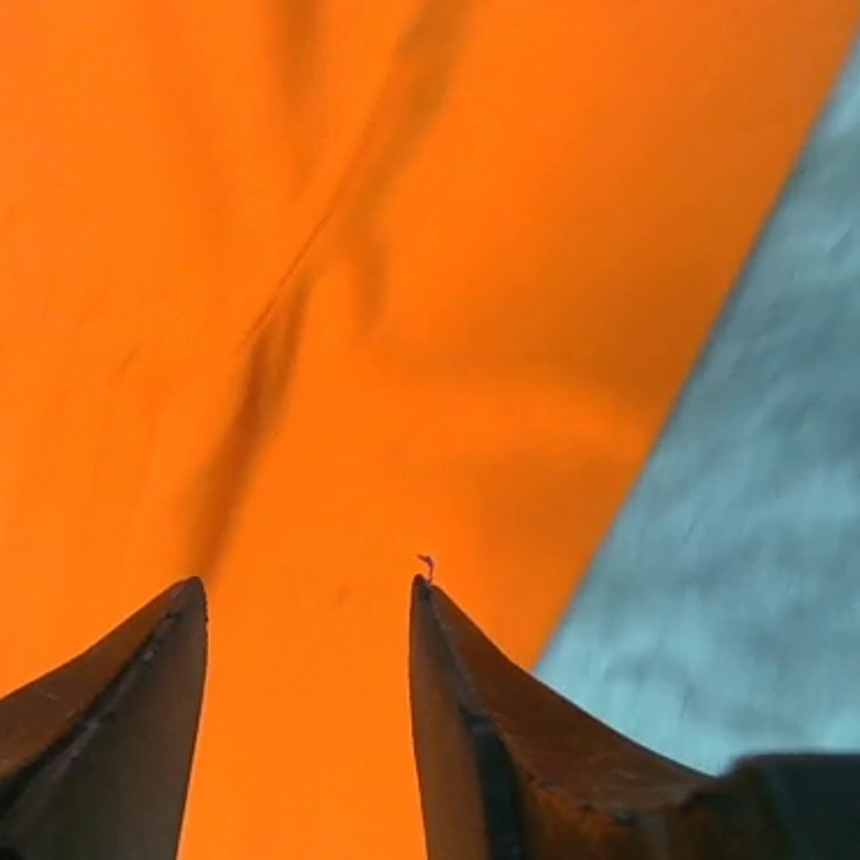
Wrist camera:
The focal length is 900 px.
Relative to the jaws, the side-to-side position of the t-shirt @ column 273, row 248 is ten millimetres left.
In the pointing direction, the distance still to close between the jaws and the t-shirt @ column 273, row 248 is ninety-one millimetres.
